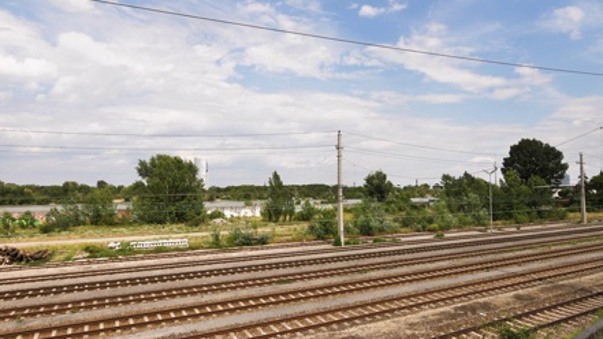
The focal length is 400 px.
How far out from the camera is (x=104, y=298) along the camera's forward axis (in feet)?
50.5

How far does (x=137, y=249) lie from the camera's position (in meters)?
30.9

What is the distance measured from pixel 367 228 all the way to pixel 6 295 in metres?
30.5

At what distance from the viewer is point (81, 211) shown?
56343mm

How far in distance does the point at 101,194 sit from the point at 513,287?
62.0m

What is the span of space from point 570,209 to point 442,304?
6773 cm

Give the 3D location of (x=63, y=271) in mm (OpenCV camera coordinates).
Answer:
(-13331, 5762, 22403)

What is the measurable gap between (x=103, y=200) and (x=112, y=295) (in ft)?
156

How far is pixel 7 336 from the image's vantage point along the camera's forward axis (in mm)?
11081

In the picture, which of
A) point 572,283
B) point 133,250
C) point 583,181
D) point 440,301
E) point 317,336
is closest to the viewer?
point 317,336

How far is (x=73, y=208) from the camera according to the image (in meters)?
55.7

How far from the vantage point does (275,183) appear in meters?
65.4

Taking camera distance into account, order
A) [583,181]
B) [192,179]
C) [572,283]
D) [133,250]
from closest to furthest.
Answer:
[572,283], [133,250], [583,181], [192,179]

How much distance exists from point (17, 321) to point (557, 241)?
3359 cm

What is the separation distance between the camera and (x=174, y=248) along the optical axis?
102ft

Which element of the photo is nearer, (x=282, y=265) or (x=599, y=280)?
(x=599, y=280)

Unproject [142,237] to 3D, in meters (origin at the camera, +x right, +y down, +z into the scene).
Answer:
(-17.04, 7.38, 43.06)

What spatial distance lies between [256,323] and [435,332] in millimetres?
4997

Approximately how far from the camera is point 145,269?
22.0 metres

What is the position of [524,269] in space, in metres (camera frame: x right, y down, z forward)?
(10.66, 4.85, 18.94)

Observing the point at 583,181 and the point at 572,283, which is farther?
the point at 583,181

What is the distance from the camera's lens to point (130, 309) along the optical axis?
13636 millimetres

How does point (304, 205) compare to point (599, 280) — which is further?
point (304, 205)
